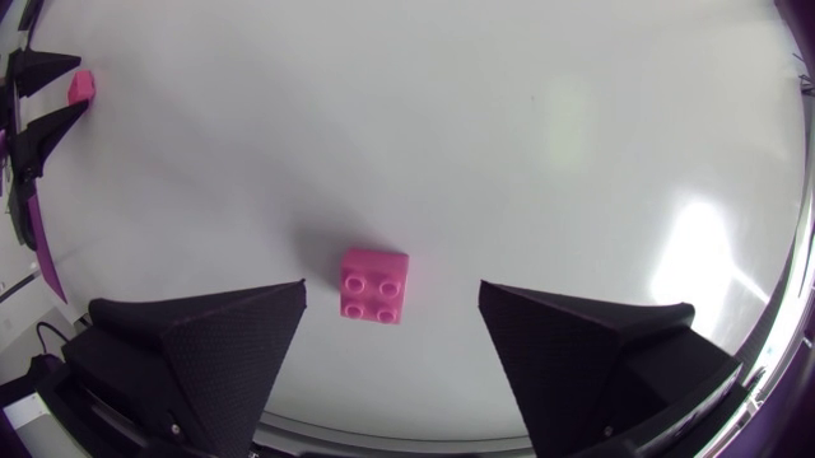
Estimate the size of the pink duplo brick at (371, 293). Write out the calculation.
Physical size ≈ 3.6 cm
Edges: (368, 320), (376, 251)
Size in the image = sqrt((376 - 368)^2 + (320 - 251)^2) = 69 px
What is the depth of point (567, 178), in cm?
12.9
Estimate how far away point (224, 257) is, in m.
0.16
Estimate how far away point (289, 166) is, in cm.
14.0
